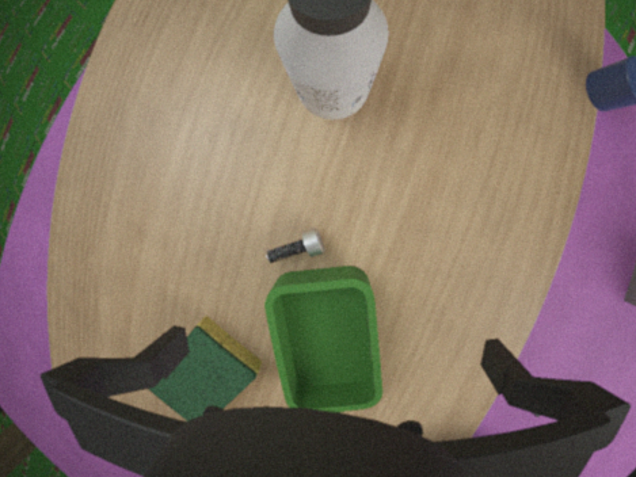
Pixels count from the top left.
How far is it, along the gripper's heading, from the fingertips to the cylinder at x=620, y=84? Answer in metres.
0.098m or so.

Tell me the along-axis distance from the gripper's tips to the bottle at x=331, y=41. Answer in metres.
0.020m in the pointing direction.

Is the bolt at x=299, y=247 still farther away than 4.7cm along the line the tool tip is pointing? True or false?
true

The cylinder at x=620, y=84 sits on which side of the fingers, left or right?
Easy: right.

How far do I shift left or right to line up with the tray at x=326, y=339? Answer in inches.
0.5in left, roughly.

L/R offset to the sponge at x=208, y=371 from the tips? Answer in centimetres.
Roughly 10.0cm left for the sponge at x=208, y=371.

